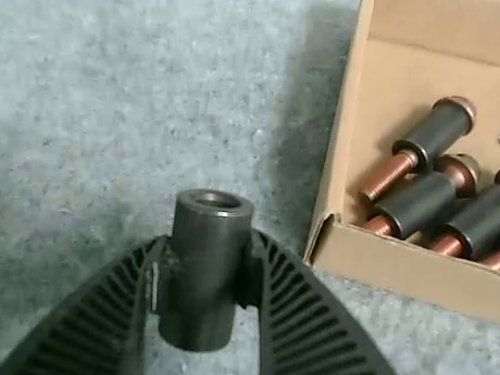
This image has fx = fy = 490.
Input: Ignore everything else; how wide is the smooth black tubular sleeve at (419,202) (mm)? Reply in plain English.
Output: About 17 mm, judging by the image.
Input: Which is the far one, the smooth black tubular sleeve at (419,202) or the brown cardboard box? Reply in plain English.
Output: The brown cardboard box.
